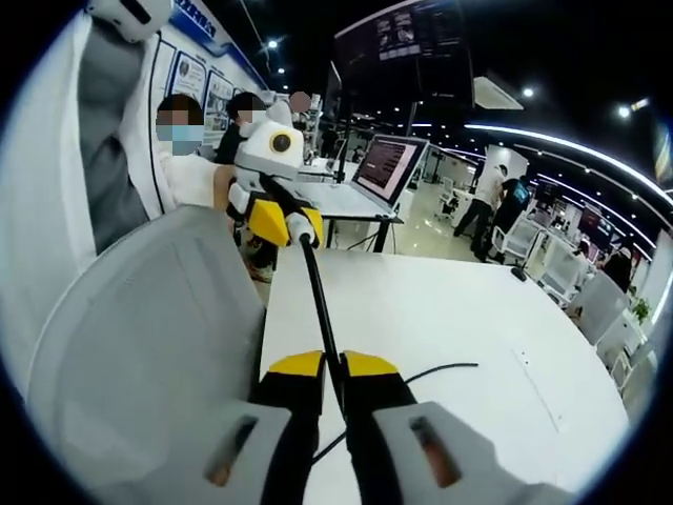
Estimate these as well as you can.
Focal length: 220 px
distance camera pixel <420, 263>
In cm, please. Pixel <420, 263> appears at a camera distance of 72.0 centimeters.
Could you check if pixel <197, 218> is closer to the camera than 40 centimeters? Yep
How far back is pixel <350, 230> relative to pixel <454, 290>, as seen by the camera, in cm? Taking pixel <454, 290> as the reference, pixel <350, 230> is farther away by 180.3 centimeters.
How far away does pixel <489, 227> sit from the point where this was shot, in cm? The estimated depth of pixel <489, 227> from the camera is 281.0 centimeters.
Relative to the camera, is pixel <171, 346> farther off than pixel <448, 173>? Nope
